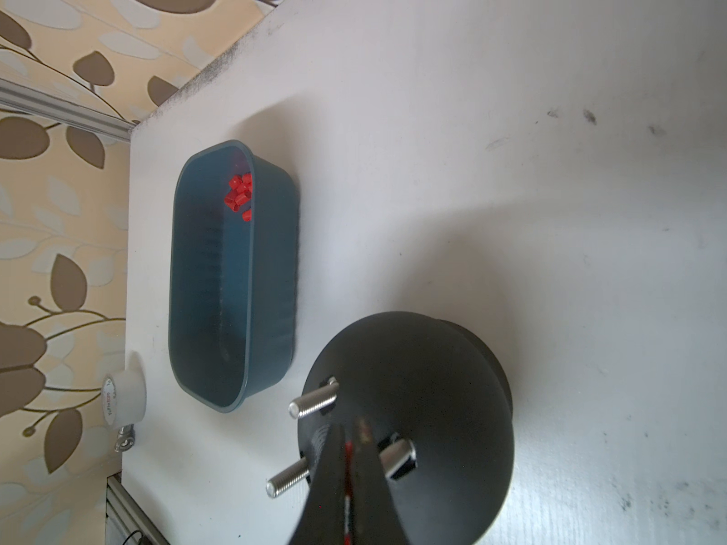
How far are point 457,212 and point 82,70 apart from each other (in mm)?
659

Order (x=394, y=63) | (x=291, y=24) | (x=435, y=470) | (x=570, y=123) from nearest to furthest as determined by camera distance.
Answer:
(x=435, y=470) < (x=570, y=123) < (x=394, y=63) < (x=291, y=24)

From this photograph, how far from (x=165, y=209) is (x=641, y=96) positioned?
0.62 m

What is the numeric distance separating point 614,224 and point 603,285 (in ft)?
0.11

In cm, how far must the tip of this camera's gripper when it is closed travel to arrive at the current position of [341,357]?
6.5

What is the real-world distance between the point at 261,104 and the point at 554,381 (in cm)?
39.8

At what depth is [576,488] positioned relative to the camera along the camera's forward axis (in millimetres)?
190

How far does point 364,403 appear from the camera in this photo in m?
0.14

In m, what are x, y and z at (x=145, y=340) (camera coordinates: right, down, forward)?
(-0.422, 0.123, 0.565)

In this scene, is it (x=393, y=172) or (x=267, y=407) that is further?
(x=267, y=407)

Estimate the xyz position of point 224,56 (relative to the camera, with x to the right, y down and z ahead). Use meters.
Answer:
(-0.203, -0.293, 0.427)

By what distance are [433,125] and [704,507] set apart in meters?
0.26

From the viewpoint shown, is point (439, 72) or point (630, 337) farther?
point (439, 72)

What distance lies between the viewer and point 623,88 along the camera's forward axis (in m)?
0.18

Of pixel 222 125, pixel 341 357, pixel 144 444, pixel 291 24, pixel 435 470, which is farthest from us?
pixel 144 444

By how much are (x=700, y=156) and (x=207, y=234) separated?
0.43 meters

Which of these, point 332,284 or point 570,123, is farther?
point 332,284

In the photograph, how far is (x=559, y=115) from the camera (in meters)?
0.20

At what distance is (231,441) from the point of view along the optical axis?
15.53 inches

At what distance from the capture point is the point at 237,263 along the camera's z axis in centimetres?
38.9

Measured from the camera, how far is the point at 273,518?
342 mm

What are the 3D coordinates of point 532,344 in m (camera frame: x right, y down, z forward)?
(0.107, 0.042, 0.202)

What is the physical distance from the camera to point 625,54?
17.9cm

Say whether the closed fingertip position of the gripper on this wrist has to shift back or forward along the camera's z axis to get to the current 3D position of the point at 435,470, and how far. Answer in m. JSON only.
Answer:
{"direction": "forward", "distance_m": 0.035}

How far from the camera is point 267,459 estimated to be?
0.35 metres

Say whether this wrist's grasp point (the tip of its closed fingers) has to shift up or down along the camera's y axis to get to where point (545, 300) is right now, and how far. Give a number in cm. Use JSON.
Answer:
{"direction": "up", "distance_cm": 3.3}

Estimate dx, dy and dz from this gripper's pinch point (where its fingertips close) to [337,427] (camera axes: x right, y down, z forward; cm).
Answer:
(-0.2, -0.6, -0.4)
